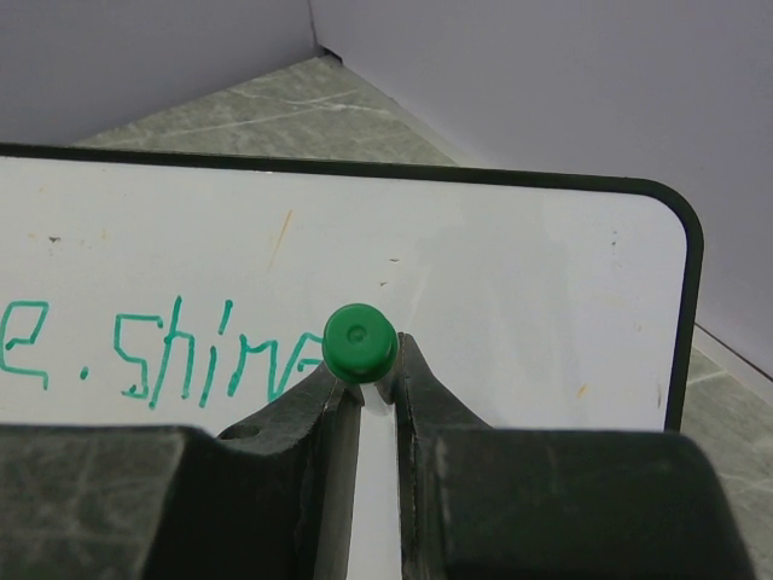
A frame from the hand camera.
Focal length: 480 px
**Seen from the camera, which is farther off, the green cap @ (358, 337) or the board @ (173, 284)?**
The board

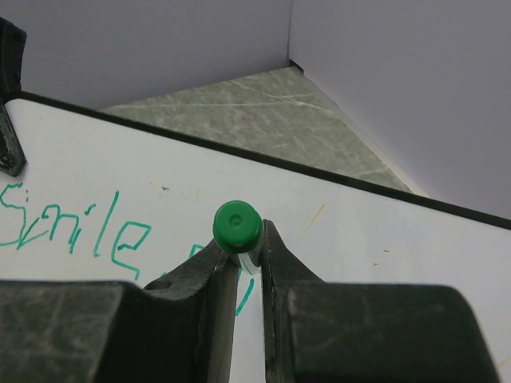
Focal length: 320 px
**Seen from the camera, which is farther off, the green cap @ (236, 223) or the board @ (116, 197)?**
The board

